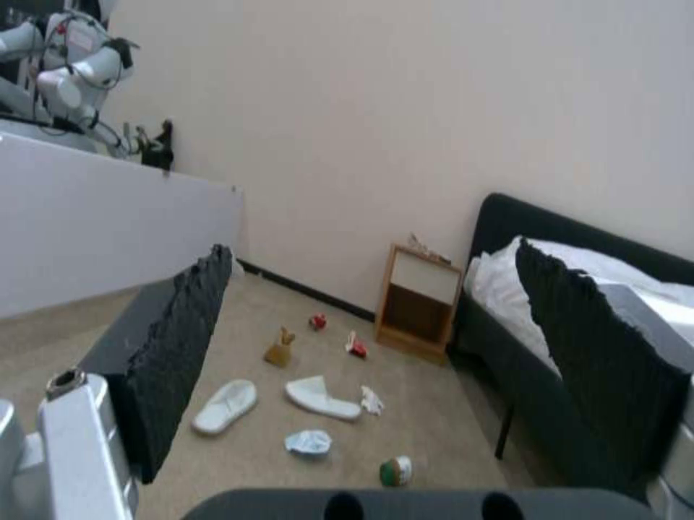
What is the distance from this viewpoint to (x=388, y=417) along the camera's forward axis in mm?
1315

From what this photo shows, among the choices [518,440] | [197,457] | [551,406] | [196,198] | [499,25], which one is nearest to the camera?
[197,457]

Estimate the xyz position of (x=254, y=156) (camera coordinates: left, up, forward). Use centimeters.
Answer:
(65.1, 54.8, 242.7)

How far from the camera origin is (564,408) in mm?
1022

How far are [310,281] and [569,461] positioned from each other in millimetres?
1729

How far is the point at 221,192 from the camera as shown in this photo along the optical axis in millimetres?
2116

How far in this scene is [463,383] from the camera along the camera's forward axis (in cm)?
188.8

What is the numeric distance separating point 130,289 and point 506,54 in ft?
7.516

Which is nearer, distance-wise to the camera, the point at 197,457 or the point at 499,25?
the point at 197,457

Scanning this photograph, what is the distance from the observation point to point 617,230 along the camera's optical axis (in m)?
2.213

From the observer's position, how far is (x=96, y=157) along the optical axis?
1.213 m

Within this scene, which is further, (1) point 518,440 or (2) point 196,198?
(2) point 196,198

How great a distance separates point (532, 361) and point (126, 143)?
2.017m

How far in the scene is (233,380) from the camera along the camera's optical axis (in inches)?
44.18

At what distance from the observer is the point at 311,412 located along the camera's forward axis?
3.865ft

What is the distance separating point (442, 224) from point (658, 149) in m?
1.338

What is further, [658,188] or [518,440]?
[658,188]

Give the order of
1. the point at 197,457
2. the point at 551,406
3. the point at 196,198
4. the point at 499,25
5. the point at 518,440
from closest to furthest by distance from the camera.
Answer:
the point at 197,457, the point at 551,406, the point at 518,440, the point at 196,198, the point at 499,25

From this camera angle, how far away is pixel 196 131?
2465mm

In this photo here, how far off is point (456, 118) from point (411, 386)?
1.339 metres

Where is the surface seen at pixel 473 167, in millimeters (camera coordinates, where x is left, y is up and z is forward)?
(-808, 455, 2262)

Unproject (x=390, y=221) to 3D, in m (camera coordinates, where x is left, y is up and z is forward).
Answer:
(-0.277, 0.203, 2.346)

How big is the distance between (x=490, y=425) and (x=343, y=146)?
1524mm
